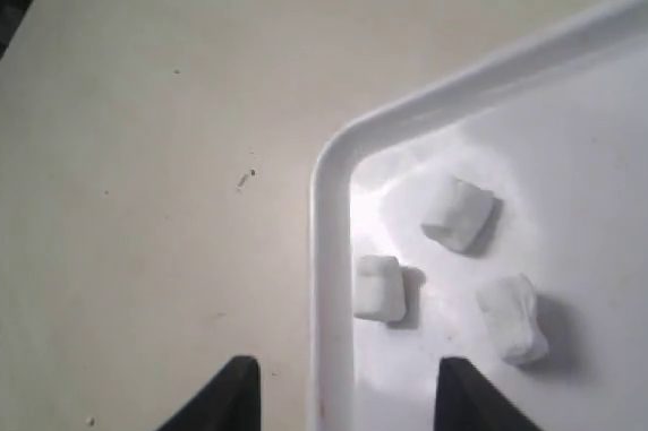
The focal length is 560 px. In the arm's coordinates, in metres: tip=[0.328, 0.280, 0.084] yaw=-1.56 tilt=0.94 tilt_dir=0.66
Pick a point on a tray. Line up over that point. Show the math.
Tray: at (586, 125)
Going straight down, the gripper lands at: (517, 417)
Offset right in the image ≈ 0.034 m
Offset up in the image ≈ 0.101 m
Image right, in the arm's axes = (cos(yaw), sin(yaw)) = (cos(-1.56), sin(-1.56)) = (0.011, -1.000)
Image up, in the arm's axes = (-sin(yaw), cos(yaw)) = (1.000, 0.011)
Move = offset right · image right + offset up · image up = 0.034 · (0.011, -1.000) + 0.101 · (1.000, 0.011) = (0.101, -0.033) m
Goal = tip + move = (0.328, 0.280) + (0.101, -0.033) = (0.429, 0.247) m
Distance to move = √(0.101² + (-0.033)²) = 0.106 m
Lined up to begin with (within 0.02 m)? 0.106 ≥ 0.02, so no
